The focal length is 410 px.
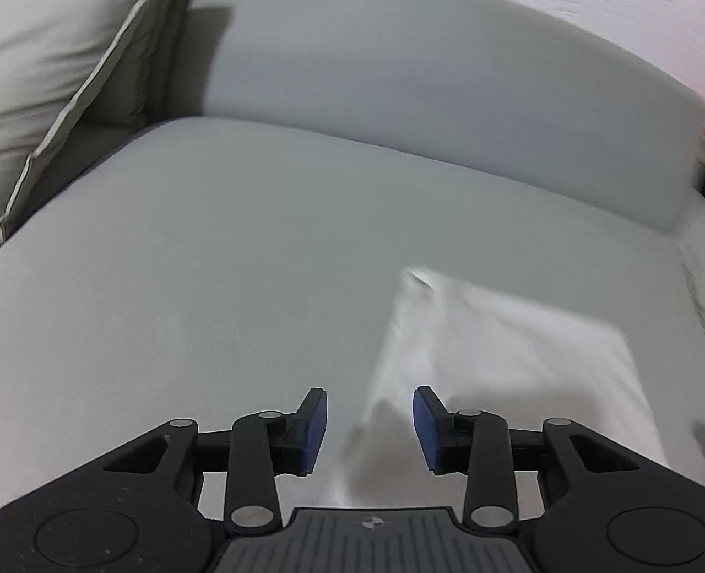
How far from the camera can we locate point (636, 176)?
0.48 m

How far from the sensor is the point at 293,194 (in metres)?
0.39

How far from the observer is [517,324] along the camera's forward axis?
29.4cm

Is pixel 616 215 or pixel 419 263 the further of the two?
pixel 616 215

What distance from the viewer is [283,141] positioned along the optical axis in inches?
18.50

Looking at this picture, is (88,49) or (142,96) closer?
(88,49)

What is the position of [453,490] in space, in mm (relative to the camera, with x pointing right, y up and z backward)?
(51, -105, -188)

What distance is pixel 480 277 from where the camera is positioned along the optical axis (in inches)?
13.01

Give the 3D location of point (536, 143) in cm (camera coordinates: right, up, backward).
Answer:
(24.6, 19.6, -49.3)

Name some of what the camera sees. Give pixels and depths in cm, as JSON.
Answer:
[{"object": "folded white garment", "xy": [509, 352], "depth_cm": 26.9}, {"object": "grey sofa seat", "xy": [234, 253], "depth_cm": 31.6}, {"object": "curved grey backrest", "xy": [427, 60], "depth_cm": 48.0}]

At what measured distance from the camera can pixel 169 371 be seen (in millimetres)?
229

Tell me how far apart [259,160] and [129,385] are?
0.29 m

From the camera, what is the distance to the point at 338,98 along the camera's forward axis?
1.694 feet

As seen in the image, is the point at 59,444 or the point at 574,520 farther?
the point at 59,444

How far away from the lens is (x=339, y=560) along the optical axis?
0.05 metres

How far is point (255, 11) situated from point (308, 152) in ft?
0.85

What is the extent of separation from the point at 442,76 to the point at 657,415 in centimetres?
46.4
